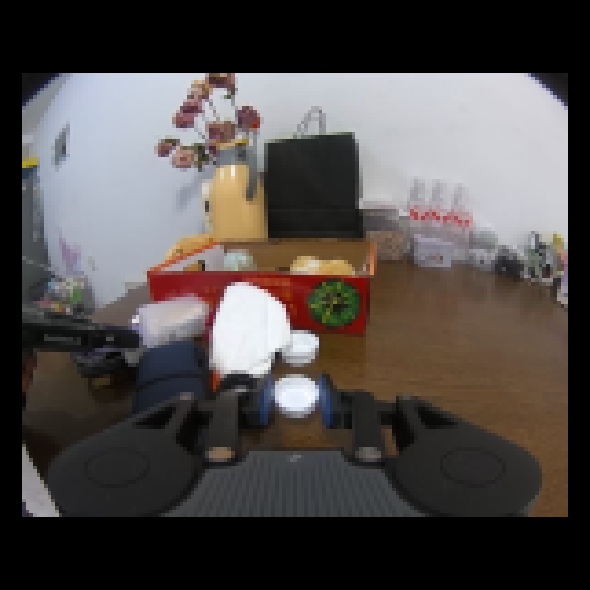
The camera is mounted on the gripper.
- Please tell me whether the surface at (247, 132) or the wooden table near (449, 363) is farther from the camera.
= surface at (247, 132)
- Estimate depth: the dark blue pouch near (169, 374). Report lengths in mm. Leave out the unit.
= 189
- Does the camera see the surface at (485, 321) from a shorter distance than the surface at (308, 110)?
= yes
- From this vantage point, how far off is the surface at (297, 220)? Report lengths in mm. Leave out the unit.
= 643
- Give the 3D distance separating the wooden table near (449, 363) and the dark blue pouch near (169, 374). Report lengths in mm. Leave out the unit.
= 268
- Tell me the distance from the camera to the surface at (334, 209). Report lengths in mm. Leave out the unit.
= 595
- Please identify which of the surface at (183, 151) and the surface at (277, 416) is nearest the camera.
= surface at (277, 416)
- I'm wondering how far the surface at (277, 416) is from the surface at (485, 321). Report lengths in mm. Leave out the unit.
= 325
